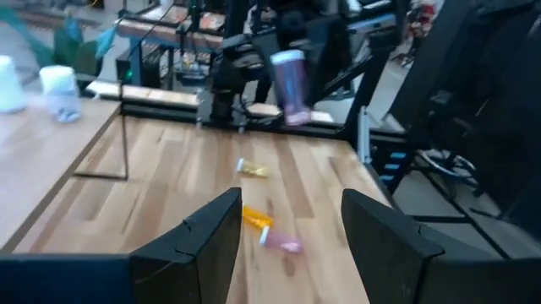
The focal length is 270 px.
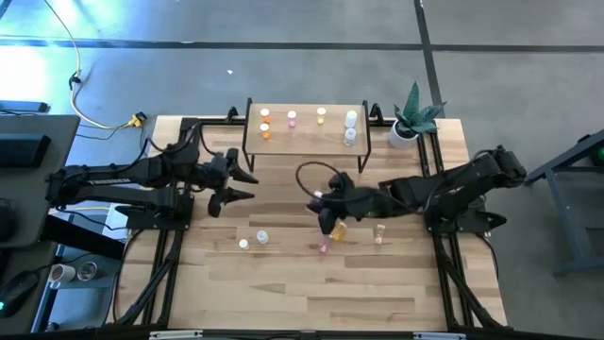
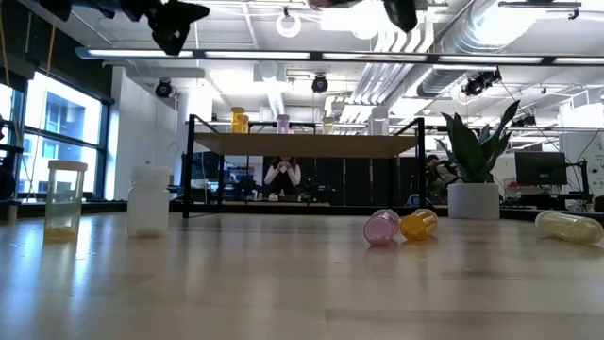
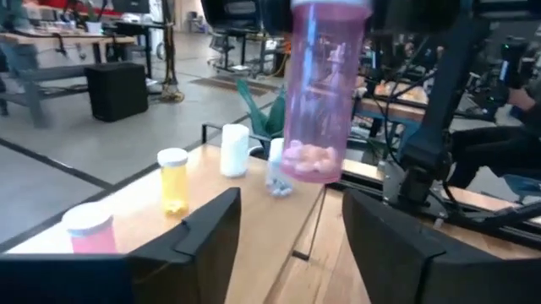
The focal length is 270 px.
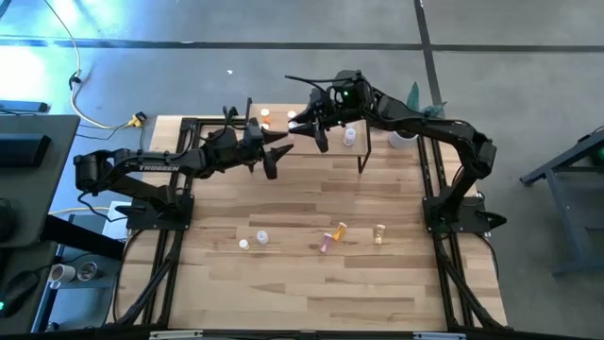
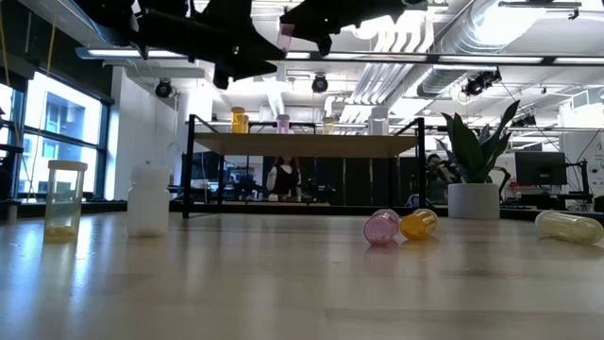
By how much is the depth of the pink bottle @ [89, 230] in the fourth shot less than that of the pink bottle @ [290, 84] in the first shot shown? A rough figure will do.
85 millimeters.
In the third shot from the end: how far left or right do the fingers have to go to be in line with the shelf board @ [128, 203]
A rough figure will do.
160 millimeters left.
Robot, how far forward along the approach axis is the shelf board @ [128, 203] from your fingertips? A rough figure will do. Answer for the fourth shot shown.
151 millimeters.
